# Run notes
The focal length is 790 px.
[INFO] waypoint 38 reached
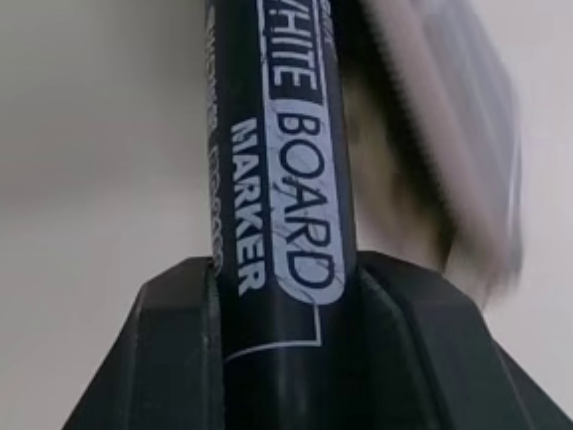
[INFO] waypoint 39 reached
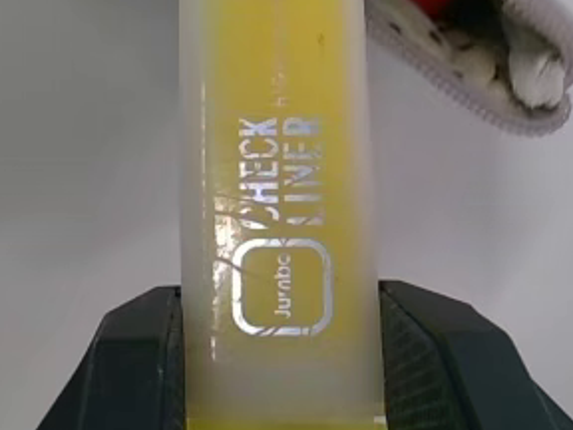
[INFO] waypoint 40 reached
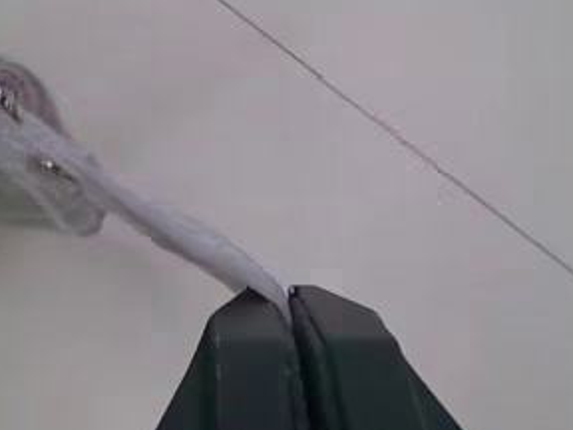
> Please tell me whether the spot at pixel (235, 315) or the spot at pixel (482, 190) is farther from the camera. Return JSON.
{"value": "spot at pixel (482, 190)"}
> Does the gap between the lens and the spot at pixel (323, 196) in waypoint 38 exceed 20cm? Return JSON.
{"value": false}
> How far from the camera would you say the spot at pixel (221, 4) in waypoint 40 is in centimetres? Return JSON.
{"value_cm": 31.3}
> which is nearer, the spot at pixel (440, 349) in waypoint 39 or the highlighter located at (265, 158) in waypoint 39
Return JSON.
{"value": "spot at pixel (440, 349) in waypoint 39"}
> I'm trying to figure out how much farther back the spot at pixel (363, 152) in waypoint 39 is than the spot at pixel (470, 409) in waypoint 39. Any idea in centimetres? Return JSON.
{"value_cm": 3.1}
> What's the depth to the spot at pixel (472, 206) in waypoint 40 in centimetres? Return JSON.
{"value_cm": 30.5}
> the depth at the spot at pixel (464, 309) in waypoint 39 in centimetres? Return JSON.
{"value_cm": 8.8}
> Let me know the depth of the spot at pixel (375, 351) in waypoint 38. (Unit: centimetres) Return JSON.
{"value_cm": 8.2}
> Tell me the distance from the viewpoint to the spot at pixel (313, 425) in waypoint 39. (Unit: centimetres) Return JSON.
{"value_cm": 9.1}
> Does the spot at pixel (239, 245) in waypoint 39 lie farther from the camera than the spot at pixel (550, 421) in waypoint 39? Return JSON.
{"value": true}
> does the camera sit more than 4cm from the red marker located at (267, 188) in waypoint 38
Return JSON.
{"value": true}
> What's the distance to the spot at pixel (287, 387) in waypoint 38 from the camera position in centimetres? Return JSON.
{"value_cm": 8.1}
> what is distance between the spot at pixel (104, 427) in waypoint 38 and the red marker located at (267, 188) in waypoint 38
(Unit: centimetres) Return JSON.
{"value_cm": 3.7}
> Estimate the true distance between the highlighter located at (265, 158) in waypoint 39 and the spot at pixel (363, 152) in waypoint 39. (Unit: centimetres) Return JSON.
{"value_cm": 1.3}
